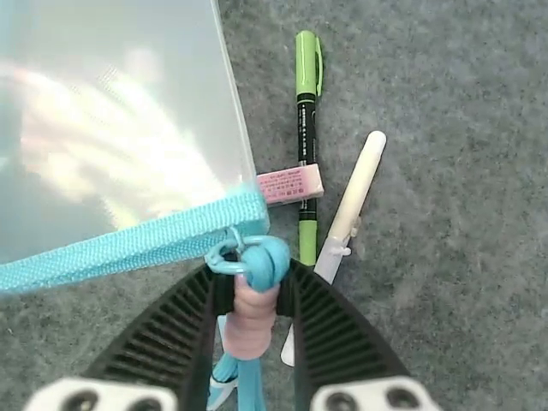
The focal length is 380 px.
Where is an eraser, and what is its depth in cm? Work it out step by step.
Pixel: (290, 183)
Edges: (287, 168), (293, 201)
Size in pixels = √((293 − 287)² + (201 − 168)²) = 34 px
True size ≈ 1.8 cm
Depth = focal length × true size ÷ size in pixels = 380 × 1.8 ÷ 34 = 20.1 cm
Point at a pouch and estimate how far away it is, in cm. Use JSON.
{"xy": [112, 128], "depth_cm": 21.0}
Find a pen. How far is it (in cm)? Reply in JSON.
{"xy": [306, 128], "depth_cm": 22.5}
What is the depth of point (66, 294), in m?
0.202
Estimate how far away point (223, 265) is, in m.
0.118
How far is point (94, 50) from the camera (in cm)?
22.2
